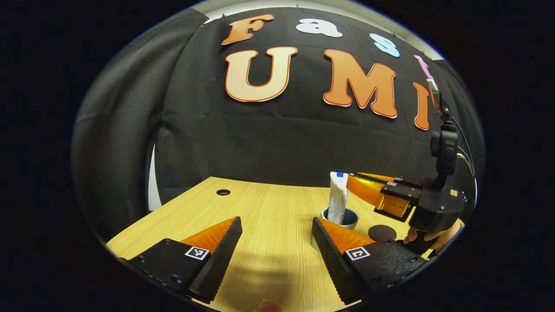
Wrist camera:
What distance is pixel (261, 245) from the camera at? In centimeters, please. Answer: I'd say 27.7 cm.
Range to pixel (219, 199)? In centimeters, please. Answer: Roughly 48.6 cm from the viewpoint.
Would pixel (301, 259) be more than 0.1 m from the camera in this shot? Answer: yes
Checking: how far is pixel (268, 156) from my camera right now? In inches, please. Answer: That's 25.1 in.
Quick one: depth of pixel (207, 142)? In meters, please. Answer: Around 0.648 m.
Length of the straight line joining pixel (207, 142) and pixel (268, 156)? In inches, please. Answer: About 12.7 in apart.
